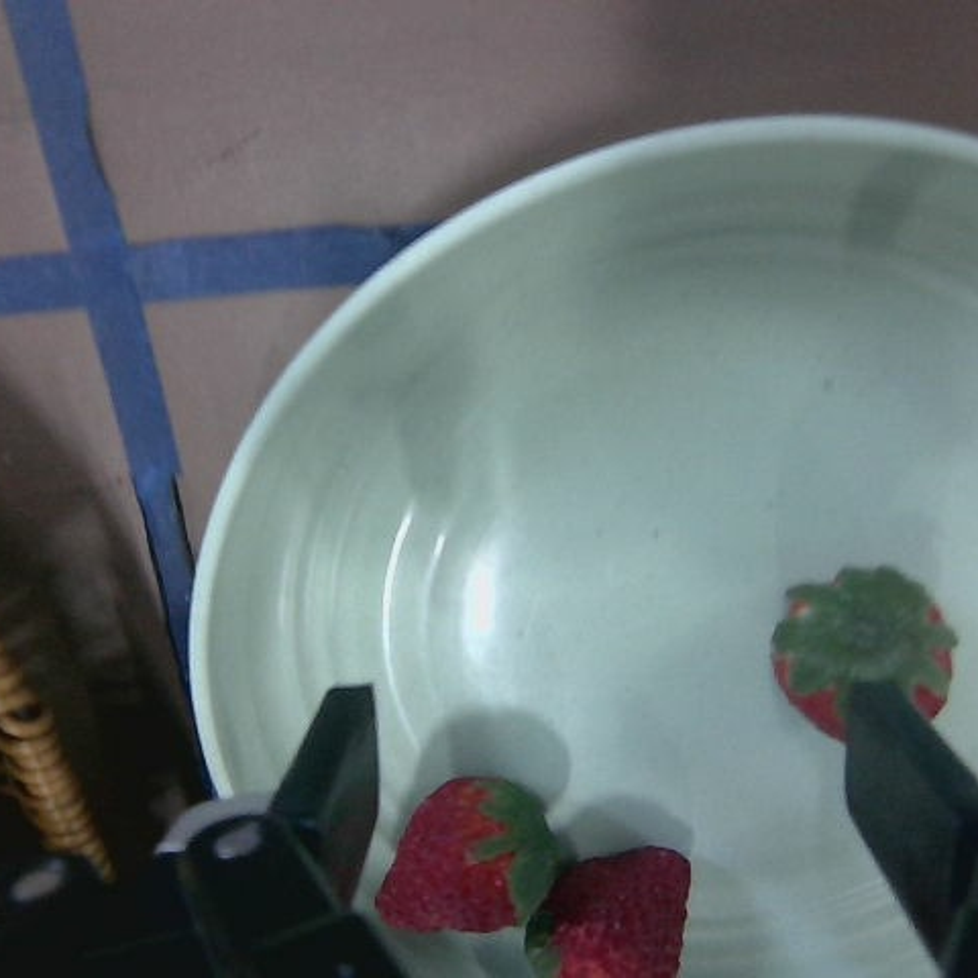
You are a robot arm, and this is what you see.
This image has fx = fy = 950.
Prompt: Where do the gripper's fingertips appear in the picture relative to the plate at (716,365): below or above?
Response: Below.

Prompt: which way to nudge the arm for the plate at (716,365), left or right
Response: Right.

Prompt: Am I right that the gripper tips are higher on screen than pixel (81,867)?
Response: Yes.

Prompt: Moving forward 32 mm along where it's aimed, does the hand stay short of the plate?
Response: No.

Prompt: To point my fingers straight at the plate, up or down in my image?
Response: Up.

